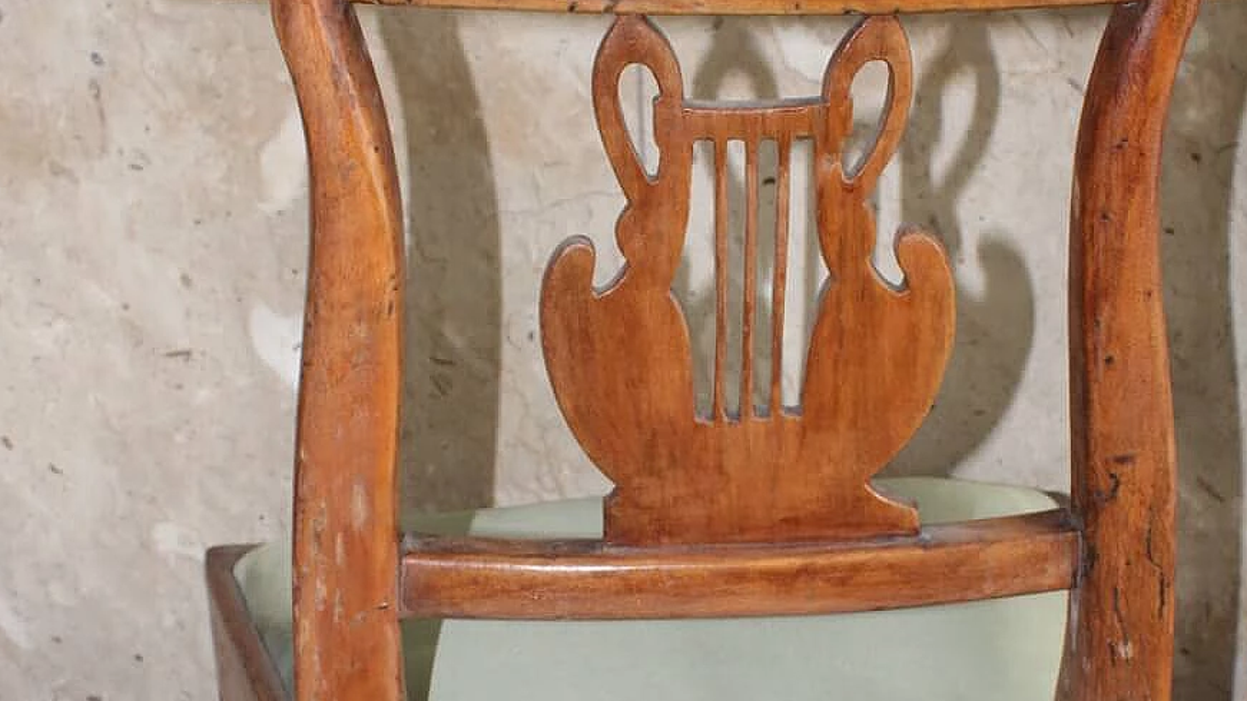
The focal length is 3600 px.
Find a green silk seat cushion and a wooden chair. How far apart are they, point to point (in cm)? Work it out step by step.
Green silk seat cushion: pixel (716, 687), depth ≈ 168.6 cm
Wooden chair: pixel (746, 495), depth ≈ 151.9 cm
Offset across the image ≈ 8.8 cm
Depth offset = 168.6 - 151.9 = 16.7 cm
Total distance = √(offset across the image² + depth offset²) = √(8.8² + 16.7²) = 18.9 cm
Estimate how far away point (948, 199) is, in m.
2.020
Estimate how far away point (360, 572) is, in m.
1.539
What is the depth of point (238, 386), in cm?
205.1
